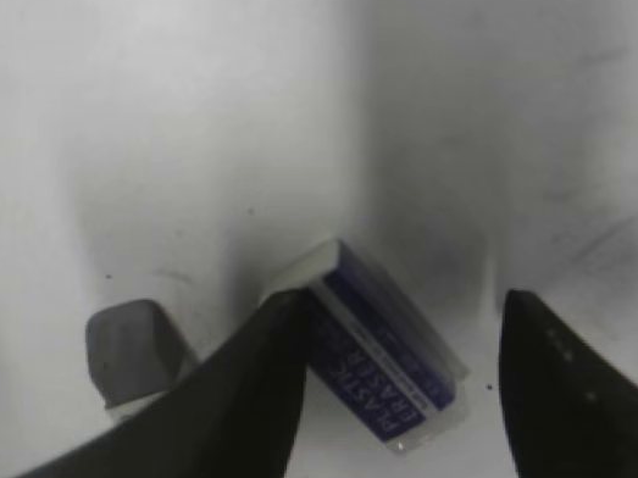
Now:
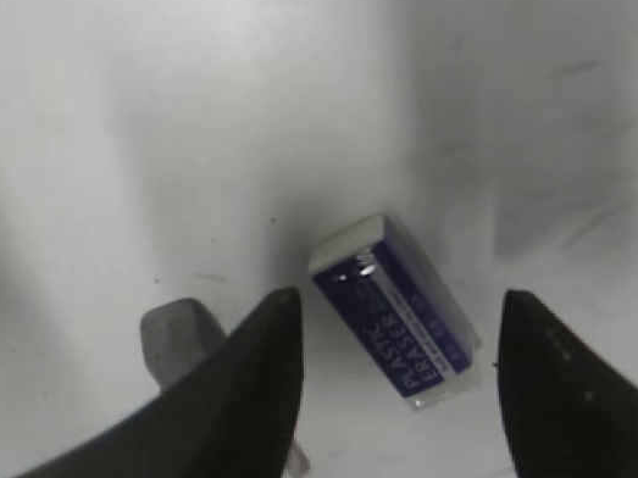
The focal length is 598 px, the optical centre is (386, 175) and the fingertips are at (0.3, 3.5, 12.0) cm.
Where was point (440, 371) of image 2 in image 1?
[420, 409]
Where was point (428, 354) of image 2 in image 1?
[404, 391]
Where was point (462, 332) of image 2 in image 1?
[442, 363]
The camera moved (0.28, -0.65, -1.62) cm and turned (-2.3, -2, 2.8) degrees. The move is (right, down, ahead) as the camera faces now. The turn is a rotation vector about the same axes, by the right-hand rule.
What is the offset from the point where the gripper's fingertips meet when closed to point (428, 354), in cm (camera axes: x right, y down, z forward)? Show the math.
Match in image 1: (404, 391)
Lens distortion: small
With the camera's turn undone = (404, 391) rotated by (2.3, 2, -2.8) degrees = (434, 363)
Disparity in y = 363 - 354 = 9 px, too small to triangulate
Depth ≈ 14.9 cm
Right of the camera = (x - centre x) * depth / focal length = (428 - 386) * 14.9 / 598 = 1.0 cm
Down from the camera = (y - centre y) * depth / focal length = (354 - 175) * 14.9 / 598 = 4.5 cm
Offset = (right, down, depth) - fingertips = (1.0, 4.5, 14.9) - (0.3, 3.5, 12.0) = (0.7, 1.0, 2.9) cm
Between the fingers? no
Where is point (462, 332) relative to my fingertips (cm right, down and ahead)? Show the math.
Match in image 1: (442, 363)
Lens distortion: small
With the camera's turn undone = (442, 363) rotated by (2.3, 2, -2.8) degrees = (471, 334)
Disparity in x = 471 - 462 = 9 px, too small to triangulate
Depth ≈ 15.7 cm
Right of the camera = (x - centre x) * depth / focal length = (462 - 386) * 15.7 / 598 = 2.0 cm
Down from the camera = (y - centre y) * depth / focal length = (332 - 175) * 15.7 / 598 = 4.1 cm
Offset = (right, down, depth) - fingertips = (2.0, 4.1, 15.7) - (0.3, 3.5, 12.0) = (1.7, 0.6, 3.7) cm
Between the fingers? no
